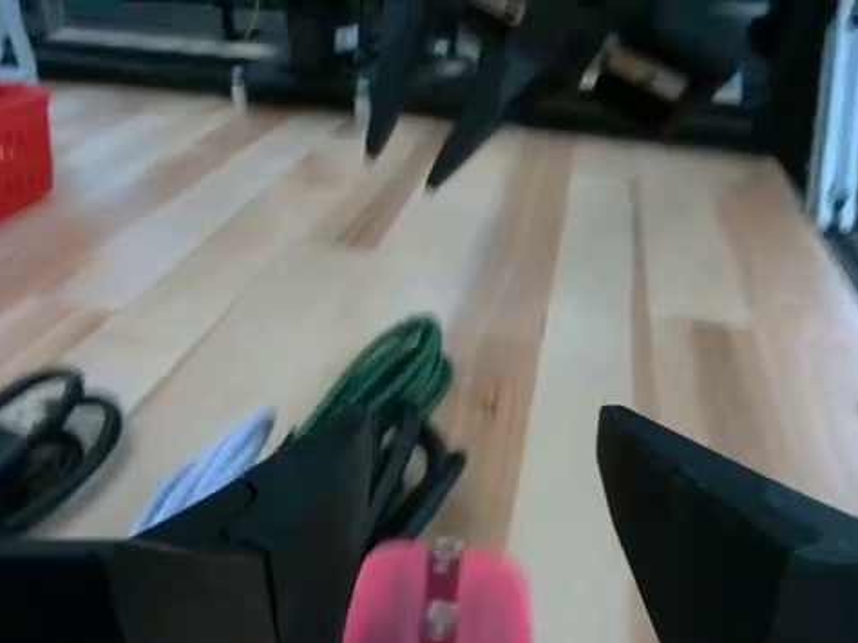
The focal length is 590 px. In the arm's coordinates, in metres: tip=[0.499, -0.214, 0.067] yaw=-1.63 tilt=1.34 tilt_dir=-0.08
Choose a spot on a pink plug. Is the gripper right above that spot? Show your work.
Pink plug: pixel (437, 604)
Going straight down, the gripper lands at: (457, 629)
Error right in the picture ≈ -0.008 m
Error up in the picture ≈ -0.018 m, after correcting for the viewing angle (in raw pixels, the point is above the landing spot)
Picture right, in the arm's axes = (cos(yaw), sin(yaw)) = (cos(-1.63), sin(-1.63)) = (-0.059, -0.998)
Picture up, in the arm's axes = (-sin(yaw), cos(yaw)) = (0.998, -0.059)
Move = error right · picture right + error up · picture up = -0.008 · (-0.059, -0.998) + (-0.018) · (0.998, -0.059) = (-0.017, 0.009) m
Goal = tip + move = (0.499, -0.214) + (-0.017, 0.009) = (0.482, -0.205) m
Length of the move = √((-0.017)² + 0.009²) = 0.019 m
Lined up (within 0.02 m)? 0.019 < 0.02, so yes
